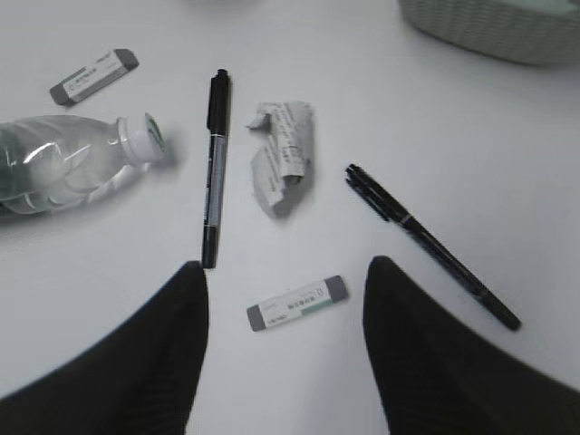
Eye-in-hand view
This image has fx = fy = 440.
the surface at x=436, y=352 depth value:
0.076 m
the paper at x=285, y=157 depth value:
0.259 m
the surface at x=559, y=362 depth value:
0.264 m
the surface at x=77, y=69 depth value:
0.330 m
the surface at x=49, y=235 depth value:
0.307 m
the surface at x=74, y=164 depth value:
0.273 m
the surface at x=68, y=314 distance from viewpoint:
0.295 m
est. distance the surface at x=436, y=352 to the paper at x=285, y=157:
0.192 m
